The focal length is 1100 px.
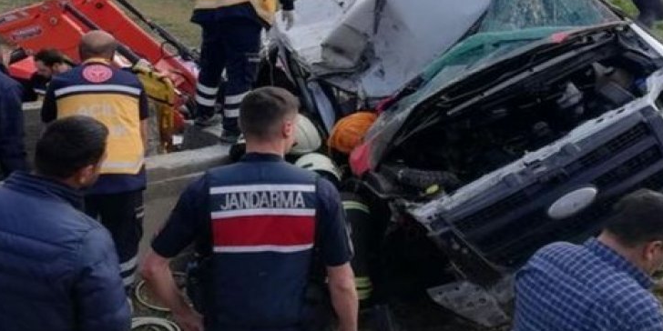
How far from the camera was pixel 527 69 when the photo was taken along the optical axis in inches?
216

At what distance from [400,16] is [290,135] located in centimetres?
317

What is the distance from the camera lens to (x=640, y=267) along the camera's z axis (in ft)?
10.8

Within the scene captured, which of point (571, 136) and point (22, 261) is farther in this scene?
point (571, 136)

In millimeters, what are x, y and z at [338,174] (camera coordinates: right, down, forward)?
(35, 45, 5755)

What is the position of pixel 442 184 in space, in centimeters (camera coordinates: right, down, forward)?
(55, 9, 549)

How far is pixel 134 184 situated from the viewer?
547cm

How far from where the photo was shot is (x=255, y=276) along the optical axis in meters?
3.57

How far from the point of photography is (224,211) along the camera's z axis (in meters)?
3.56

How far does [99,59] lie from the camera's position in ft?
18.4

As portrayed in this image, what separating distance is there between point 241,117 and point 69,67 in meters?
3.01

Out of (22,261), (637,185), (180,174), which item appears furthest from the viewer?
(180,174)

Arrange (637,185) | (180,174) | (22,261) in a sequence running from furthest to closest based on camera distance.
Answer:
(180,174) → (637,185) → (22,261)

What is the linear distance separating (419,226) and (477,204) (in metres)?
0.44

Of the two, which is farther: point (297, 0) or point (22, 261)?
point (297, 0)

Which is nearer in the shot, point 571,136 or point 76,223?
point 76,223

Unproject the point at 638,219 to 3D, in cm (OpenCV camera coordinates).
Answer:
(90, 16, 323)

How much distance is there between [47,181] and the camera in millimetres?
3202

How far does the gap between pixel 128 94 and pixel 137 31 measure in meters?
3.44

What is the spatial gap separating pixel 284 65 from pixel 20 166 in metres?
2.38

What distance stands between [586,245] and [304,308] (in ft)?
3.06

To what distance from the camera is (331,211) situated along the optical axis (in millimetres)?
3600

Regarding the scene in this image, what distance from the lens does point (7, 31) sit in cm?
842
